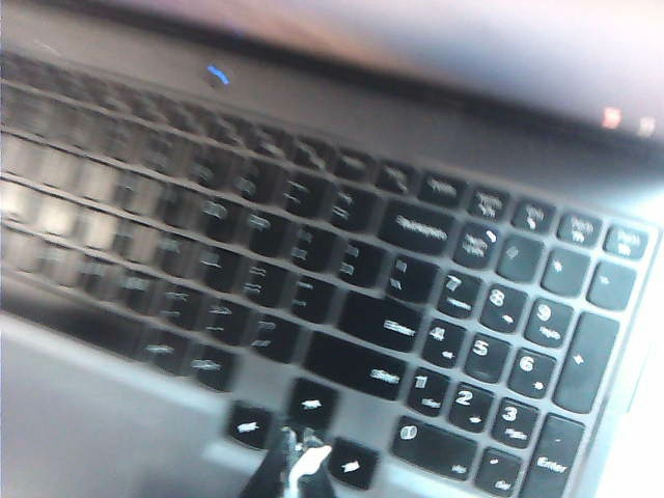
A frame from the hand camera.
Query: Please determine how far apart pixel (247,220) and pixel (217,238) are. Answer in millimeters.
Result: about 14 mm
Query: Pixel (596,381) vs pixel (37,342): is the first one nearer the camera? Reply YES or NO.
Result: YES
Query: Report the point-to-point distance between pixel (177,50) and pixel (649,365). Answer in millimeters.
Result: about 208 mm
